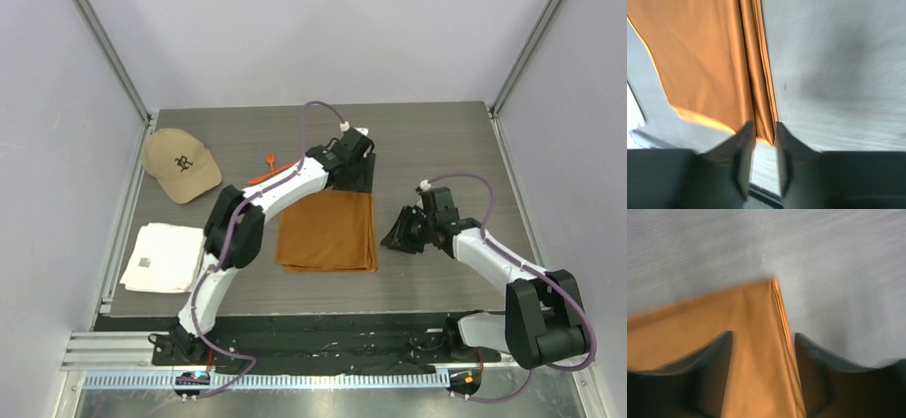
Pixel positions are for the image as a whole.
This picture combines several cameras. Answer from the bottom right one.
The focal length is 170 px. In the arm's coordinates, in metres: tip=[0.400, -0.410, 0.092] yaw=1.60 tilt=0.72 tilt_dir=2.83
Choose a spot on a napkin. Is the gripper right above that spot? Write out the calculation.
Napkin: pixel (714, 322)
Where the gripper would land: (747, 318)
Gap right in the image ≈ -0.041 m
Gap up in the image ≈ -0.004 m
Image right, in the arm's axes = (cos(yaw), sin(yaw)) = (cos(1.60), sin(1.60)) = (-0.029, 1.000)
Image up, in the arm's axes = (-sin(yaw), cos(yaw)) = (-1.000, -0.029)
Move = gap right * image right + gap up * image up = -0.041 * (-0.029, 1.000) + (-0.004) * (-1.000, -0.029) = (0.005, -0.041) m
New position = tip + move = (0.400, -0.410) + (0.005, -0.041) = (0.405, -0.451) m
Distance to move = sqrt(0.005^2 + (-0.041)^2) = 0.041 m
Lined up (within 0.02 m)? 0.041 >= 0.02, so no
